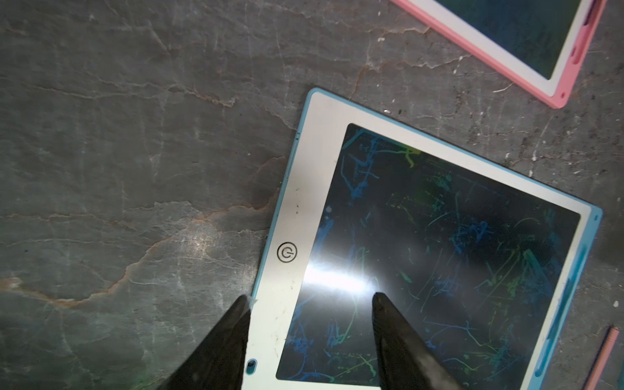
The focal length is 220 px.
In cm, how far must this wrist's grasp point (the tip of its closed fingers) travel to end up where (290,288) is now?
5.1

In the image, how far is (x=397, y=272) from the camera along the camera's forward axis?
0.524 ft

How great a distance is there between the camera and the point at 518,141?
175mm

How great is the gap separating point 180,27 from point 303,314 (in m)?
0.177

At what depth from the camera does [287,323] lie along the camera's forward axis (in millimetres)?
146

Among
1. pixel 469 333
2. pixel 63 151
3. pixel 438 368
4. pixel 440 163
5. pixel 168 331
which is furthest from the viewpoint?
pixel 469 333

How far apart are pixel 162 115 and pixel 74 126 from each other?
0.042m

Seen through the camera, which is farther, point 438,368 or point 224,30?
point 224,30

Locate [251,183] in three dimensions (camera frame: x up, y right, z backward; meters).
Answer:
(0.003, -0.037, -0.135)

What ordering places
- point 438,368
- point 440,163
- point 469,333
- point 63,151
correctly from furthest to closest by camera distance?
point 469,333 > point 440,163 > point 63,151 > point 438,368

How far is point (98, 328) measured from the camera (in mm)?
125

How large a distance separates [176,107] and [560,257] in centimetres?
32.2

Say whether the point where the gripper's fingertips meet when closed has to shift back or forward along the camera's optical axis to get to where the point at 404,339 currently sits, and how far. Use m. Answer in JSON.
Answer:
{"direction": "back", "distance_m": 0.025}

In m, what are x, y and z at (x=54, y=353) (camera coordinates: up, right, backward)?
(-0.086, -0.144, -0.122)

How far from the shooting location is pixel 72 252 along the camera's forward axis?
119 mm

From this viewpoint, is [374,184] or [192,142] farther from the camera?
[374,184]

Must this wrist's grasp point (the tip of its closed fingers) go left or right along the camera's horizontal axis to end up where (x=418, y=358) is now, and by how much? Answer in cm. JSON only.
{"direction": "right", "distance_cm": 3.1}

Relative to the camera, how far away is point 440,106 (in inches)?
6.19

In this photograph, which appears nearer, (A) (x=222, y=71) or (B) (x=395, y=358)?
(B) (x=395, y=358)

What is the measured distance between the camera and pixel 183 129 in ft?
0.407

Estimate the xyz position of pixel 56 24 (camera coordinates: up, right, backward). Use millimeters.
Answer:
(76, -126, -107)

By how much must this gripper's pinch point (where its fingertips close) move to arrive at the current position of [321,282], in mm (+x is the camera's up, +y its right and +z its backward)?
(-9, 7, -53)

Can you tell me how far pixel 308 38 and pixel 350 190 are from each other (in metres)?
0.092

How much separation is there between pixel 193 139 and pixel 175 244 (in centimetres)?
5.9

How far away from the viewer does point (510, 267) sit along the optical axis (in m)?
0.183

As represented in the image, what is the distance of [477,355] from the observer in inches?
7.29

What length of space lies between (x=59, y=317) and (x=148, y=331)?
0.147ft
